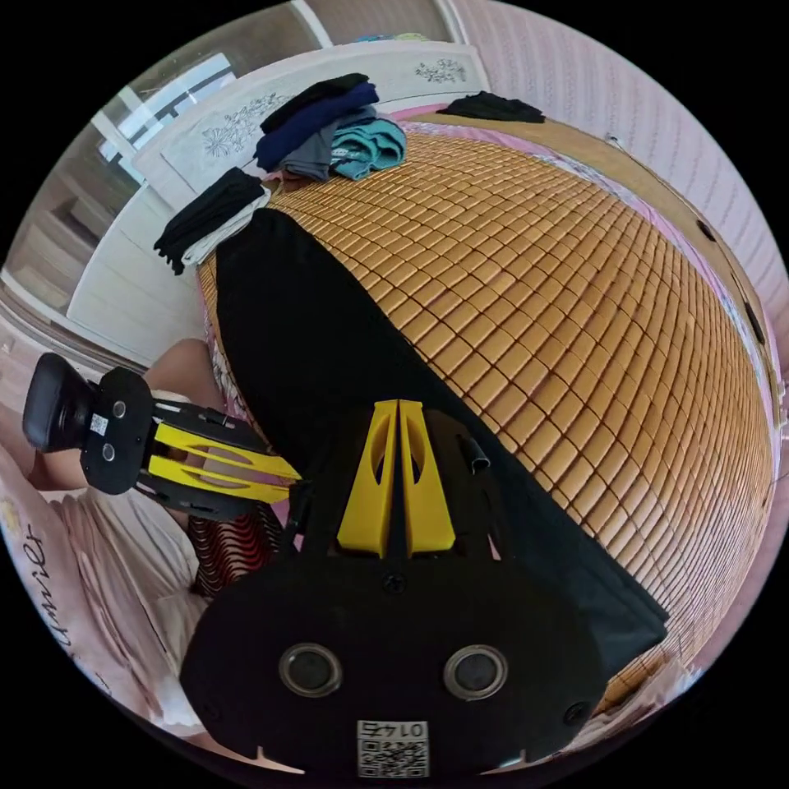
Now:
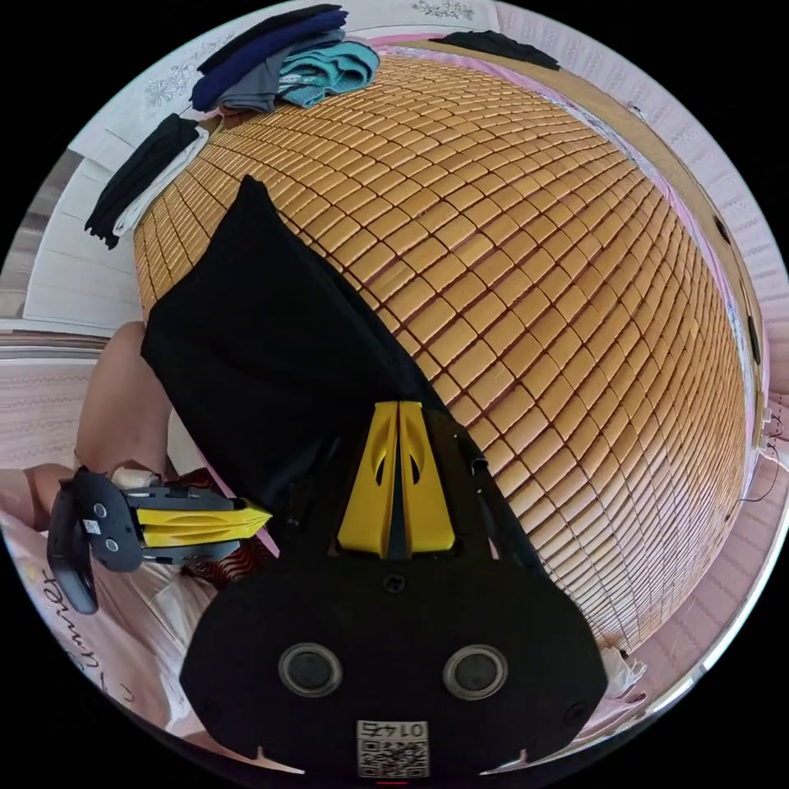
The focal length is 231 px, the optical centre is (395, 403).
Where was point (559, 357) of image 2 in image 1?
[579, 353]
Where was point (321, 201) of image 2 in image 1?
[385, 252]
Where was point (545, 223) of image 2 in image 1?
[551, 260]
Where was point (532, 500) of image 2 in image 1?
[583, 477]
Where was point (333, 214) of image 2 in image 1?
[394, 261]
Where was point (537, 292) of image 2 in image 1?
[552, 310]
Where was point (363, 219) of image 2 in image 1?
[417, 265]
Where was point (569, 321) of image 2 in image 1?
[583, 327]
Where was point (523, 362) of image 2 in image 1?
[552, 358]
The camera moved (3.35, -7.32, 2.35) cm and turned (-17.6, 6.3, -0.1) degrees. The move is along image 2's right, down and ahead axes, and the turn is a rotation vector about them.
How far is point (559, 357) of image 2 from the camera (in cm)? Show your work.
In image 1: (579, 353)
Lens distortion: too large to triangulate
Depth by eye ≈ 16.9 cm
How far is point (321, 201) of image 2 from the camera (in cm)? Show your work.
In image 1: (385, 252)
Lens distortion: too large to triangulate
Depth by eye ≈ 17.4 cm
